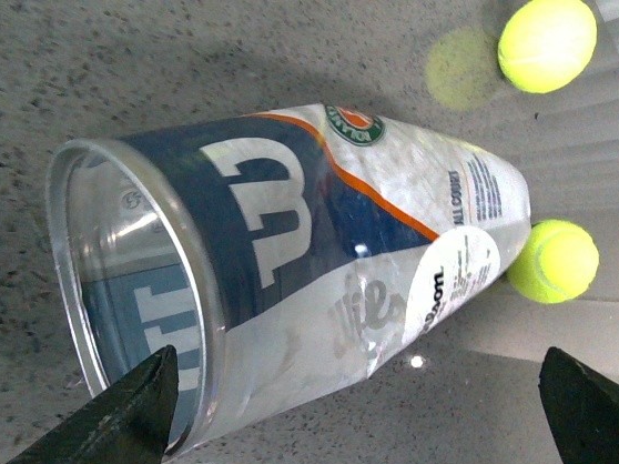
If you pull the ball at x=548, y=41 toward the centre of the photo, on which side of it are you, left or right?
left

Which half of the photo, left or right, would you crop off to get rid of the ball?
right

